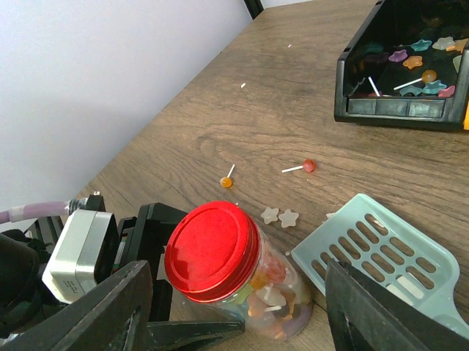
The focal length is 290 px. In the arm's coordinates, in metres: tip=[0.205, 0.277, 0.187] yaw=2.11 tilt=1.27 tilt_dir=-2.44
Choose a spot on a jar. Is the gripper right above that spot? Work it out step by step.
Jar: pixel (222, 262)
Where the gripper would land: below the image
Offset right in the image ≈ -0.036 m
Offset up in the image ≈ 0.038 m
Image right, in the arm's axes = (cos(yaw), sin(yaw)) = (cos(2.11), sin(2.11)) = (-0.513, 0.858)
Image up, in the arm's axes = (-sin(yaw), cos(yaw)) = (-0.858, -0.513)
Move = offset right × image right + offset up × image up = -0.036 × (-0.513, 0.858) + 0.038 × (-0.858, -0.513) = (-0.014, -0.050) m
Goal = tip + move = (0.205, 0.277) + (-0.014, -0.050) = (0.191, 0.227) m
Length of the move = √((-0.014)² + (-0.050)²) = 0.052 m
Lined up (within 0.02 m)? 0.052 ≥ 0.02, so no
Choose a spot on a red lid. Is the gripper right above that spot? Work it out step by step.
Red lid: pixel (212, 248)
Where the gripper would land: below the image
Offset right in the image ≈ -0.042 m
Offset up in the image ≈ 0.048 m
Image right, in the arm's axes = (cos(yaw), sin(yaw)) = (cos(2.11), sin(2.11)) = (-0.513, 0.858)
Image up, in the arm's axes = (-sin(yaw), cos(yaw)) = (-0.858, -0.513)
Move = offset right × image right + offset up × image up = -0.042 × (-0.513, 0.858) + 0.048 × (-0.858, -0.513) = (-0.020, -0.061) m
Goal = tip + move = (0.205, 0.277) + (-0.020, -0.061) = (0.185, 0.216) m
Length of the move = √((-0.020)² + (-0.061)²) = 0.064 m
Lined up (within 0.02 m)? 0.064 ≥ 0.02, so no
